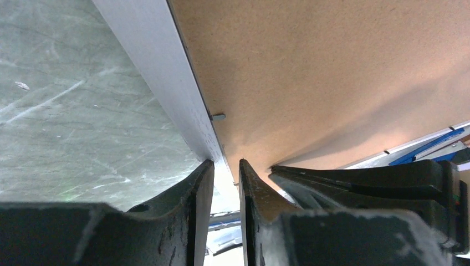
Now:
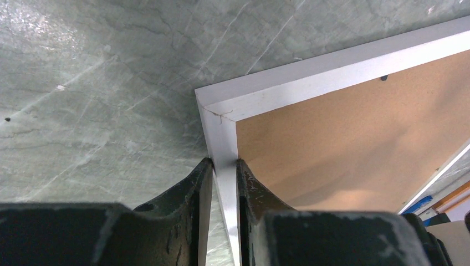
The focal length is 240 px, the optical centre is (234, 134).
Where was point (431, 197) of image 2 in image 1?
[463, 129]
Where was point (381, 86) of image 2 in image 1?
out of view
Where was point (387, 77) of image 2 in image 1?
out of view
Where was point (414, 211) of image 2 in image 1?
[437, 145]
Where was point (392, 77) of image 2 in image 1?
out of view
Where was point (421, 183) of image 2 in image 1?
out of view
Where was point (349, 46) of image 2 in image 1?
out of view
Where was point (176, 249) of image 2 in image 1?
on the gripper
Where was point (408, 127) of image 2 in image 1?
out of view
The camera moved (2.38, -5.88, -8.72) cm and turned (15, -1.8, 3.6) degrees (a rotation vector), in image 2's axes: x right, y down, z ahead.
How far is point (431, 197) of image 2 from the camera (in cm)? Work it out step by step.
Same point in image 1: (463, 129)
Lens distortion: small
Without the rotation = (463, 129) rotated by (-15, 1.8, -3.6) degrees = (484, 178)
Parallax in x = 484 - 431 = 53 px
Pixels from centre = 484 - 234 = 250 px
Depth = (focal length * move right - pixels from centre * move ahead) / parallax = (240 * 2.38 - 250 * (-8.72)) / 53 = (571.2 - (-2180)) / 53 = 2751.2 / 53 = 51.9 cm
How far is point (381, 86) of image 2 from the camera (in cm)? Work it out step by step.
Same point in image 1: out of view, so can't triangulate
Depth by eye: about 15.5 cm
